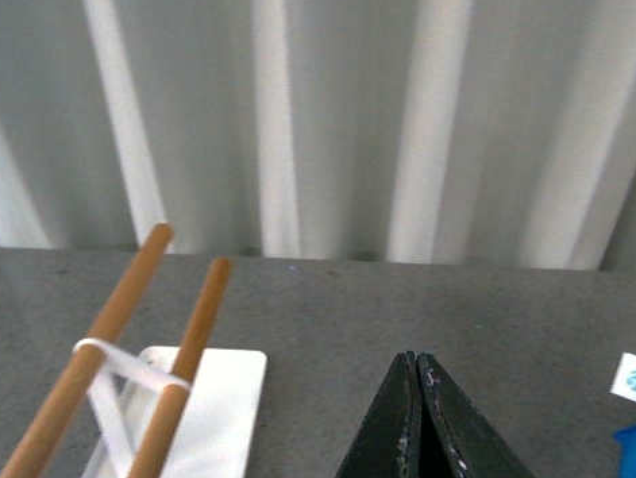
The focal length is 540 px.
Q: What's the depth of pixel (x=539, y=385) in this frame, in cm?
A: Approx. 45.4 cm.
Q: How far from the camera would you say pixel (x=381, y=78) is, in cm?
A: Approx. 52.9 cm.
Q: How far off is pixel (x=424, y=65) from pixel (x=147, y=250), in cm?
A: Approx. 29.7 cm.
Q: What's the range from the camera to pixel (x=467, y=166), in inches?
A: Approx. 21.7 in.
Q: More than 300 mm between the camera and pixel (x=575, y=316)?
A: Yes.
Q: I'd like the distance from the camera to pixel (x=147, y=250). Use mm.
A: Approx. 361 mm.
